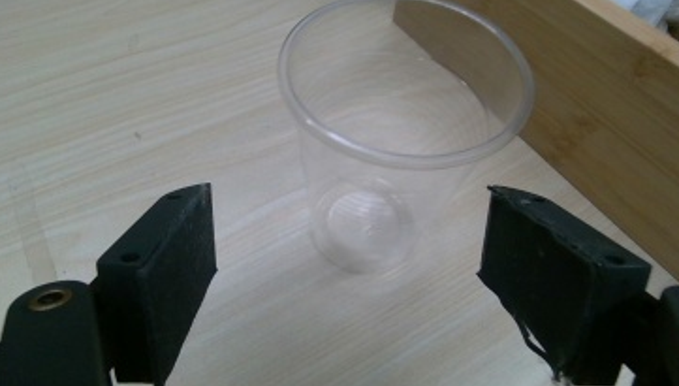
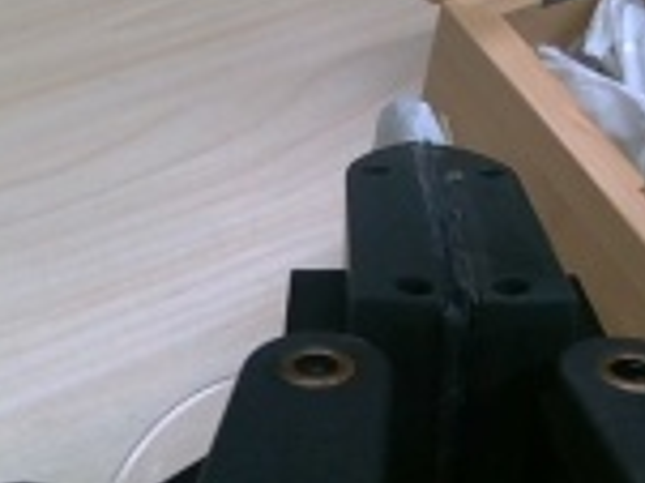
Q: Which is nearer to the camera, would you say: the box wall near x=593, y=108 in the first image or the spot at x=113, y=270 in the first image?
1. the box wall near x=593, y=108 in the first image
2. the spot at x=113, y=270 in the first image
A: 2.
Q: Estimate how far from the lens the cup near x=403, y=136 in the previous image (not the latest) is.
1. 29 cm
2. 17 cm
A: 2.
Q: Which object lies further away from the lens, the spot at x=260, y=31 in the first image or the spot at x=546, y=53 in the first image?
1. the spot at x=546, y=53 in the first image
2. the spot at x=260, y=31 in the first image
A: 2.
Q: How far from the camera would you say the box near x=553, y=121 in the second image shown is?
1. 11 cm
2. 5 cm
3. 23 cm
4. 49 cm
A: 3.
